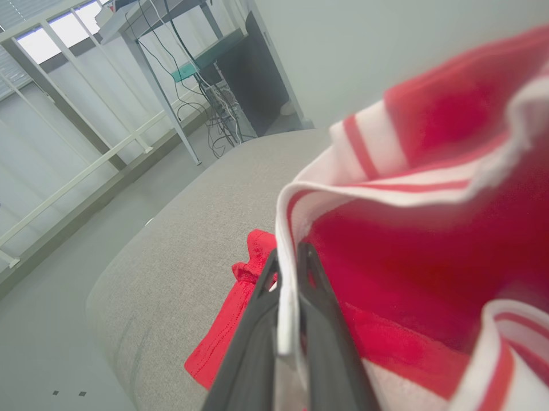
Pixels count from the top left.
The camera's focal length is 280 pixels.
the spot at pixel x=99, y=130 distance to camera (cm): 185.0
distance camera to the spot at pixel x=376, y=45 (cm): 65.6
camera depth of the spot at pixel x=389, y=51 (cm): 64.7
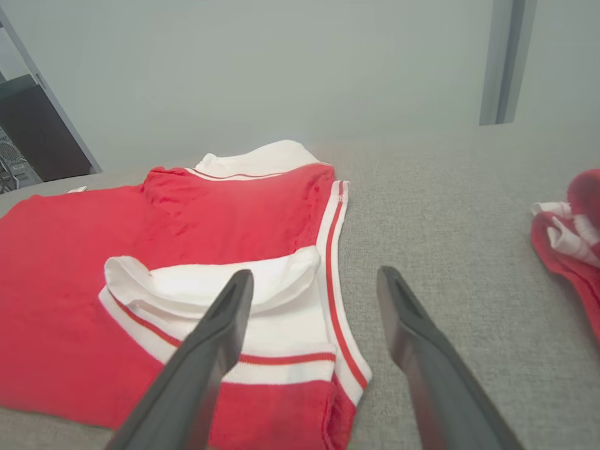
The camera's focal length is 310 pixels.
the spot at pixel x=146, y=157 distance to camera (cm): 83.8
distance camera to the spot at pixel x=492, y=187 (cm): 22.4
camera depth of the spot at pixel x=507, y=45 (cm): 53.0
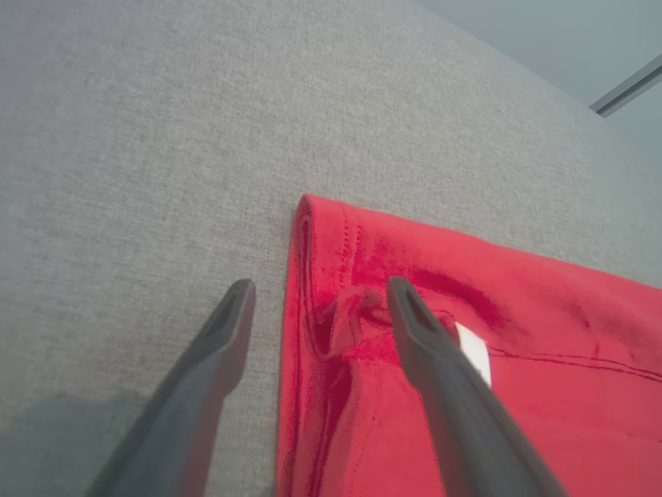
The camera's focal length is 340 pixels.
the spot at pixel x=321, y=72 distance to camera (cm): 19.3
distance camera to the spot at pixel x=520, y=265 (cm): 16.5
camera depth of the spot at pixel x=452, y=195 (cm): 19.5
